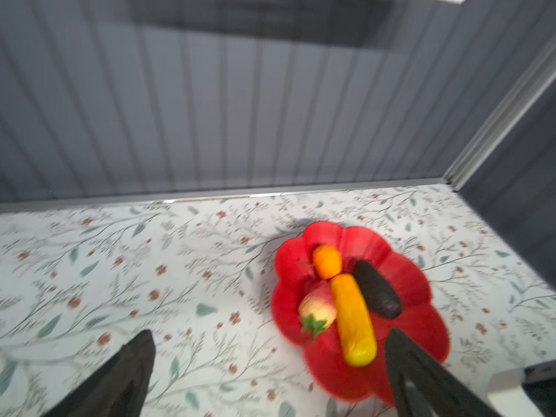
For reaching the fruit bowl at (351, 232), does the elongated yellow-orange fruit at (352, 317) go up or down in the picture? -> up
Measured from the camera's view, what's the offset of the elongated yellow-orange fruit at (352, 317) from the dark avocado at (377, 288) in left/right, up/down and forward/back? (in centimeters) Use signs: + is right and down and forward. -> -4.7, +2.9, -2.6
Can you tell me if the small orange at (327, 261) is too wide for a gripper that opens to 5.9 centimeters? (yes/no) -> No.
Quick check: is the strawberry at (318, 310) more than 3 centimeters wide? (yes/no) -> Yes.
Which way, up or down in the image, would the fruit bowl at (351, 232) have to slide to end up at the strawberry at (318, 310)? -> down
I need to know whether the dark avocado is narrow enough for fingers that open to 2.2 centimeters. Is it? (yes/no) -> No.
